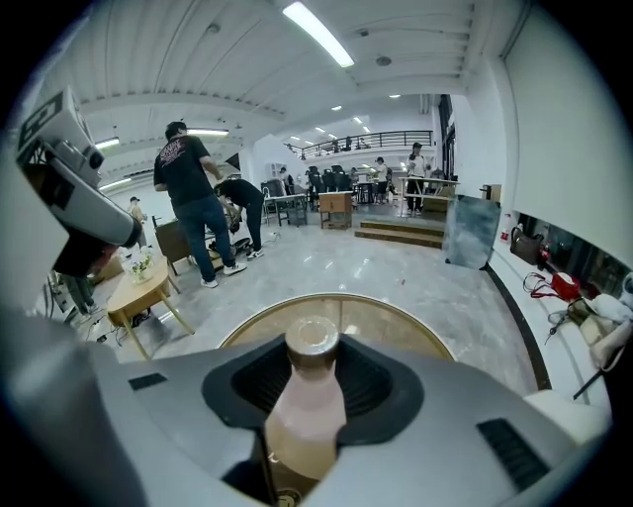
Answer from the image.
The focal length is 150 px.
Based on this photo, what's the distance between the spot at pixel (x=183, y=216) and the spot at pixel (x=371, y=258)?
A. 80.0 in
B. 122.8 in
A. 80.0 in
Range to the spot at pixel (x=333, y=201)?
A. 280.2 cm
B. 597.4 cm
A. 280.2 cm
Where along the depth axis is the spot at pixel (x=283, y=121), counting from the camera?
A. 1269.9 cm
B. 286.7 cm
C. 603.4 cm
B. 286.7 cm
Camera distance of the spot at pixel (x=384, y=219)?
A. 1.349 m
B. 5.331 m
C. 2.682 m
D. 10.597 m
C. 2.682 m
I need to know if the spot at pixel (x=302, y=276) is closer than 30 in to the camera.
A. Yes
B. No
B. No
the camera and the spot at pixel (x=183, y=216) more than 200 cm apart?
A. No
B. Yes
A. No
